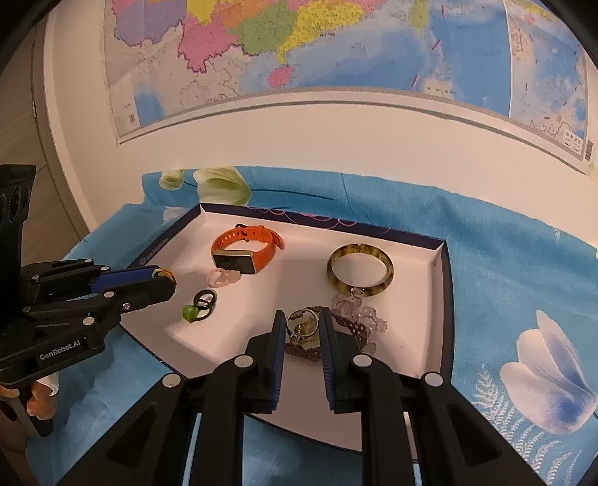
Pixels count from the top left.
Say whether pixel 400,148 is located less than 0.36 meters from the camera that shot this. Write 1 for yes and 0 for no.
1

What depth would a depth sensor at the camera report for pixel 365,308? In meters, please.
0.17 meters

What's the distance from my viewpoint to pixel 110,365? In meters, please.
0.14 meters

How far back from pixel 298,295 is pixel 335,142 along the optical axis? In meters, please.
0.08 meters

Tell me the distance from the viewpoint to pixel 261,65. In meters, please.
0.24 meters

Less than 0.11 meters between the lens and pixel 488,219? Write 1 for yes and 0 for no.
0

